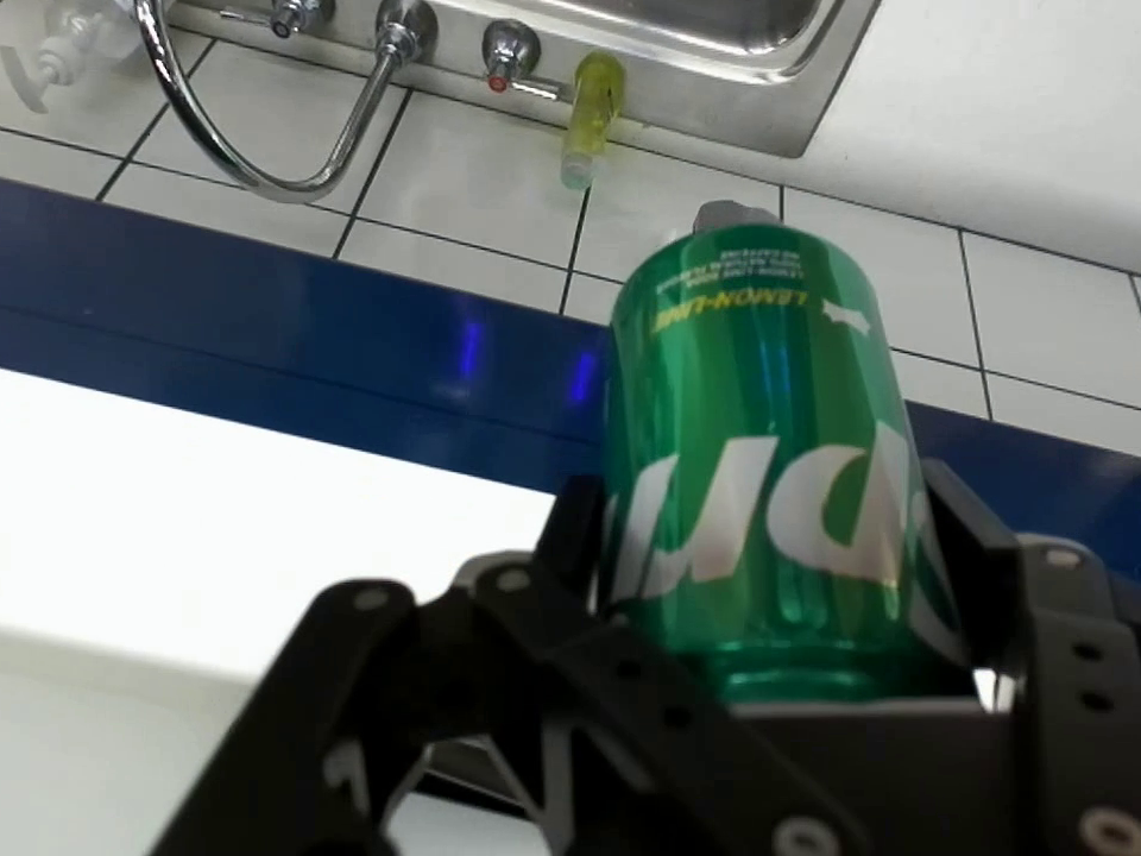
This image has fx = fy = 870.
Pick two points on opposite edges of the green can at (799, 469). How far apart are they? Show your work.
Actual span: about 5.1 cm
Endpoints: (607, 512), (911, 445)
Span in pixels = sqrt((911 - 607)^2 + (512 - 445)^2) = 311 px
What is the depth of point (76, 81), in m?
0.812
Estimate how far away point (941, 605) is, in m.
0.127
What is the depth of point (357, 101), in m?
0.803
